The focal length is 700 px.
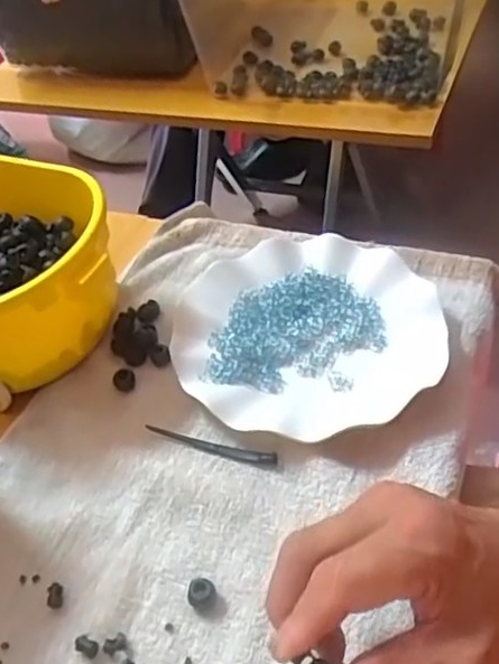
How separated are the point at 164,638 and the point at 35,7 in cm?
72.5

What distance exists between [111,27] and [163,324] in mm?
459

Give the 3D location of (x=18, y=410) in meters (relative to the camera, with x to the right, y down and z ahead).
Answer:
(-0.166, 0.056, 0.493)

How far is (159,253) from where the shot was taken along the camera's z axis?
586 millimetres

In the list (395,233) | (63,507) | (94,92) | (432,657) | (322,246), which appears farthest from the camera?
(395,233)

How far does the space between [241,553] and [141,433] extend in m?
0.107

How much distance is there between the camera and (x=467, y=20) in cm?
86.7

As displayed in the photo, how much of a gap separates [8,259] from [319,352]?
0.236 meters

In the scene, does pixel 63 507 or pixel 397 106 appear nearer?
pixel 63 507

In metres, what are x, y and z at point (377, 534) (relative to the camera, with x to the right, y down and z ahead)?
(0.051, 0.081, 0.283)

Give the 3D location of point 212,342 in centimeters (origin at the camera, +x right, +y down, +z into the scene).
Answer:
(-2.7, 0.7, 49.7)

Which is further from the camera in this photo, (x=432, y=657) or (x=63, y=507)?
(x=63, y=507)

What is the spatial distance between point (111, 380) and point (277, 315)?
12.8 cm

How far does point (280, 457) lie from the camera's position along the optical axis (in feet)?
1.403

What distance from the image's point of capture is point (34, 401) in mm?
483

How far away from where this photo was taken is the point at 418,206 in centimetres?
151.8

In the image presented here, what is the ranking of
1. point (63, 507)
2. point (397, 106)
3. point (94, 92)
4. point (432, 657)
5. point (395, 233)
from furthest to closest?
point (395, 233)
point (94, 92)
point (397, 106)
point (63, 507)
point (432, 657)

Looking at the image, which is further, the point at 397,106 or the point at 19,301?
the point at 397,106

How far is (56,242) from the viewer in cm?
52.8

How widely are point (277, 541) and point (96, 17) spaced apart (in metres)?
0.658

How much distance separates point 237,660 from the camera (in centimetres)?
35.9

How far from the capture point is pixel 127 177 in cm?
162.8

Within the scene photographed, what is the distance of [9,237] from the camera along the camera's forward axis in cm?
52.0
